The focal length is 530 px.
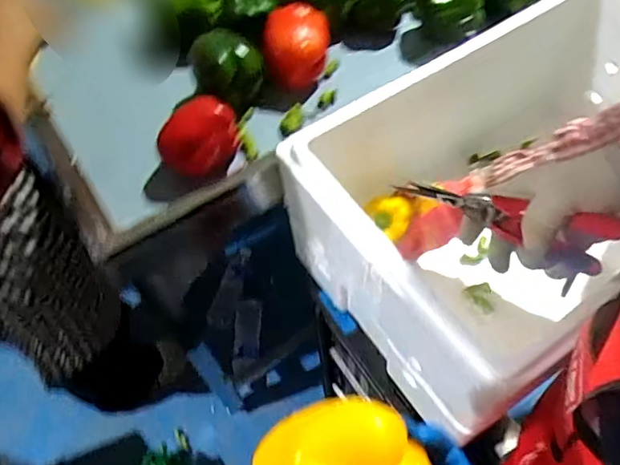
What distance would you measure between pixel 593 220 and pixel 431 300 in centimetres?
15.8

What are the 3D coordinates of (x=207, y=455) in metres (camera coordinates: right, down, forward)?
(-0.230, 0.500, 1.180)

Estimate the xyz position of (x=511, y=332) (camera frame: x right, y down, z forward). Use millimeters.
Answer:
(254, 126, 665)

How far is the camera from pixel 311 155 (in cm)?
57.4

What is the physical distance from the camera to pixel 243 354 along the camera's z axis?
4.194 ft

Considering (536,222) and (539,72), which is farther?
(539,72)

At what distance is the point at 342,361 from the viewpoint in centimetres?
88.7

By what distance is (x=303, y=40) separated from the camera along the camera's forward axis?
0.683 m

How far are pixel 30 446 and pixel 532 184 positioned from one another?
1.289 metres

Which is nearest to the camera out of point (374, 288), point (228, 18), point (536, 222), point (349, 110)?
point (536, 222)

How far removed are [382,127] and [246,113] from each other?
173 mm

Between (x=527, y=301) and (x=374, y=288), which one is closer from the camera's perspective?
(x=374, y=288)

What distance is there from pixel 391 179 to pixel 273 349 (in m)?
0.584

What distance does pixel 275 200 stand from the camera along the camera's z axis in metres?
0.697

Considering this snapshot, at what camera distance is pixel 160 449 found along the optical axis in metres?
1.176

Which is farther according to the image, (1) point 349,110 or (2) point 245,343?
(2) point 245,343

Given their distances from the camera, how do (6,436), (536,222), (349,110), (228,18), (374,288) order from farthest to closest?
(6,436), (228,18), (349,110), (374,288), (536,222)

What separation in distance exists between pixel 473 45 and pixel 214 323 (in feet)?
3.034

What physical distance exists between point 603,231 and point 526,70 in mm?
420

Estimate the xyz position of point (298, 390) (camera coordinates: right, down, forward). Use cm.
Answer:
(-2.7, 38.1, 127.5)

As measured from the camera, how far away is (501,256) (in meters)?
0.440

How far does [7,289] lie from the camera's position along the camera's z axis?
65.3 centimetres

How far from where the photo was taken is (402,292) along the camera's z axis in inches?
19.33
